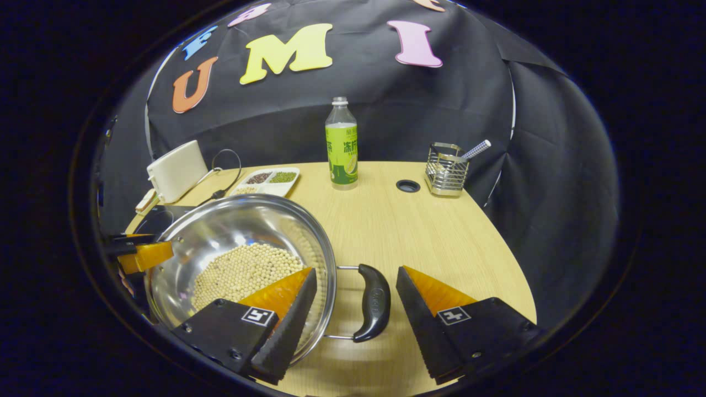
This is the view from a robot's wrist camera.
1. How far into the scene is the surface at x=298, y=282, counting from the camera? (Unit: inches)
4.5 in
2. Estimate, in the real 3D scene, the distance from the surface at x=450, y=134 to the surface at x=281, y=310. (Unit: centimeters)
72.1 cm
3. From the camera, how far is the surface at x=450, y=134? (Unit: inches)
21.7 in
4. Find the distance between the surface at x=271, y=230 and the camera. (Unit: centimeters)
23.5 cm
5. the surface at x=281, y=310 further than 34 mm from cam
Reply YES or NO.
YES
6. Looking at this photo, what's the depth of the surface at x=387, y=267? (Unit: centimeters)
21.6 cm
